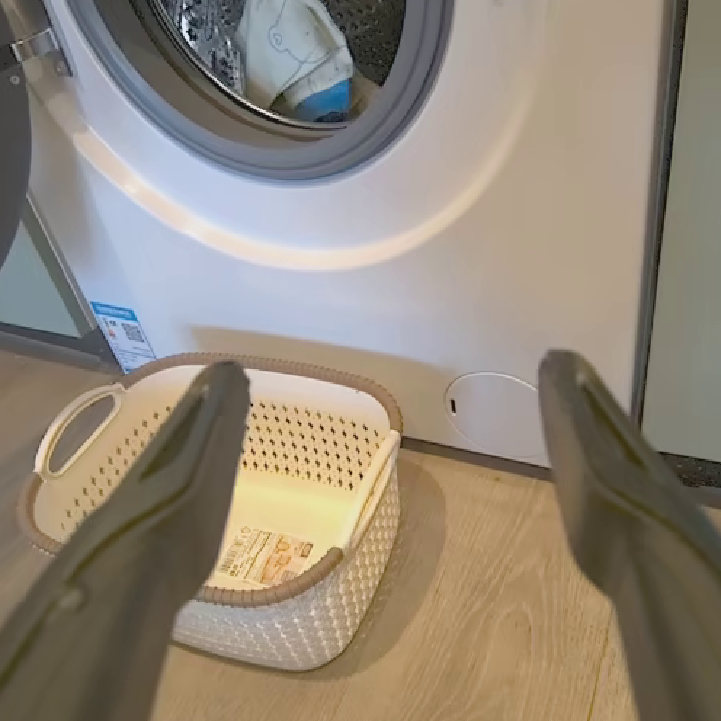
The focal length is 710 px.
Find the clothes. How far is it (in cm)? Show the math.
Pixel: (297, 48)
Edges: (239, 41), (351, 54)
Apparent span = √((351 − 239)² + (54 − 41)²) = 113 px
Physical span ≈ 11.2 cm
Distance = focal length × physical span / apparent span = 710 × 11.2 / 113 = 70.4 cm
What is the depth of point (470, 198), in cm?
53.1
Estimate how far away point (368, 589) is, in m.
0.578
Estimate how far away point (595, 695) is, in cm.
54.1
